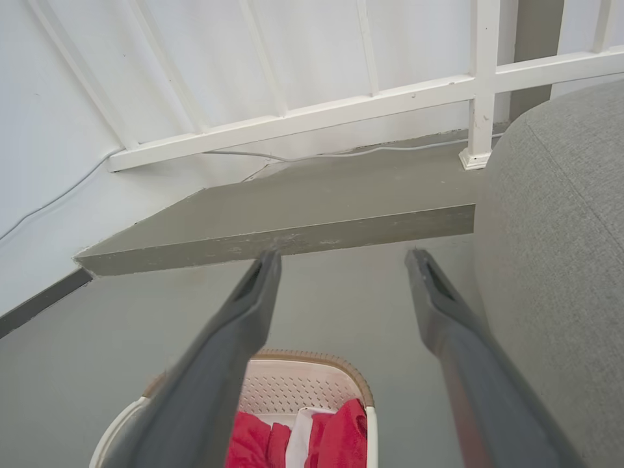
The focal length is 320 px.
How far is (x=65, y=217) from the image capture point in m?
0.799

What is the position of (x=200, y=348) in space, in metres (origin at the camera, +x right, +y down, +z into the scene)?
(-0.025, 0.026, 0.074)

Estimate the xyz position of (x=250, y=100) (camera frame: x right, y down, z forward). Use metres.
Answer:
(-0.170, -0.374, 0.903)

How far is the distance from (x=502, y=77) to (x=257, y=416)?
0.689 meters

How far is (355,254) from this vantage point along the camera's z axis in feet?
2.179

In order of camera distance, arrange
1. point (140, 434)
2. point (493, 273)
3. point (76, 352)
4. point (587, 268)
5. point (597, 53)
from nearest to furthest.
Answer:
point (140, 434)
point (587, 268)
point (493, 273)
point (597, 53)
point (76, 352)

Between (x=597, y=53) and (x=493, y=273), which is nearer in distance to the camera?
(x=493, y=273)

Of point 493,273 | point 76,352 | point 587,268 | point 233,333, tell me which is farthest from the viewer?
point 76,352

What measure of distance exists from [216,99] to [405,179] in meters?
0.571

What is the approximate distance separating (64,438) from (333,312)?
0.498 meters

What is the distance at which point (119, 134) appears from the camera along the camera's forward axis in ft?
2.513

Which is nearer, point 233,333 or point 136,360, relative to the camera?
point 233,333

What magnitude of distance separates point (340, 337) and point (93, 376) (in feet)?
1.603

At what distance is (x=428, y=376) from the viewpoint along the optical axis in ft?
1.434

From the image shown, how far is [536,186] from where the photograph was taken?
0.243 meters

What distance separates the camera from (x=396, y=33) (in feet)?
2.463

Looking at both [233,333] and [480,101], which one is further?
[480,101]

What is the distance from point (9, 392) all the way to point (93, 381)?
213 millimetres

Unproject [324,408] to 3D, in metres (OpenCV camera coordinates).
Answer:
(0.016, 0.224, 0.408)

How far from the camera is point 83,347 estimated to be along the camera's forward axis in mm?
700

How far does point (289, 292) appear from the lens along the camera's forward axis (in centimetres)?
63.9

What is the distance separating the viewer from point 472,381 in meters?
0.064

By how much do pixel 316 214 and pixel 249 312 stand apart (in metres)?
0.617
